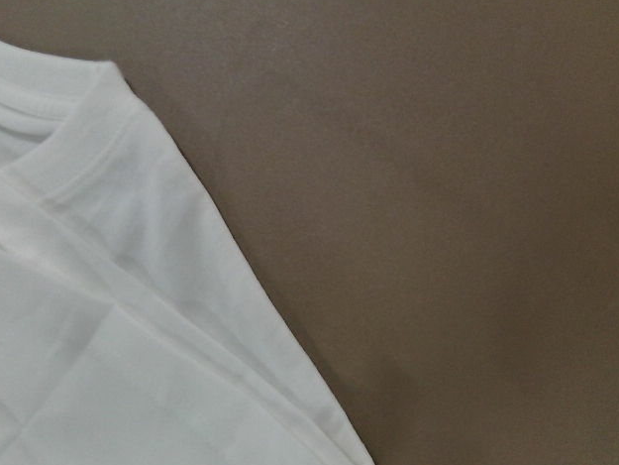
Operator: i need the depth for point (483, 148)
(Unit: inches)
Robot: 6.8 in, roughly.
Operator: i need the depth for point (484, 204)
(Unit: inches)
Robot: 6.8 in, roughly.
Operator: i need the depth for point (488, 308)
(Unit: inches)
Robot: 6.7 in, roughly.
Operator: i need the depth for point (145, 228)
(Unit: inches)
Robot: 7.4 in, roughly.
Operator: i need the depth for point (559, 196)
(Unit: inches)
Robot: 6.7 in, roughly.
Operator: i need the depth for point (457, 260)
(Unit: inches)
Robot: 6.8 in, roughly.
